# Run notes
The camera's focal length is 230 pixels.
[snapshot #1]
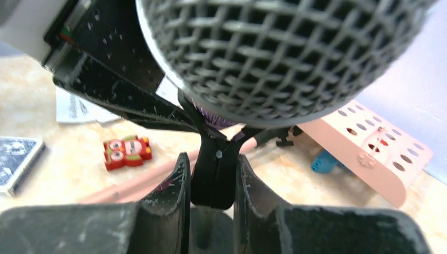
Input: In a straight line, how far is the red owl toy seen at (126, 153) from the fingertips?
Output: 0.257 m
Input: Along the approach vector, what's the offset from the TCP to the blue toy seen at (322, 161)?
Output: 0.129 m
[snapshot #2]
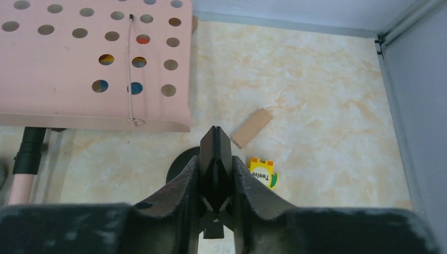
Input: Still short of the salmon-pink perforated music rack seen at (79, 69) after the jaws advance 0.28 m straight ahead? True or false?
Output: false
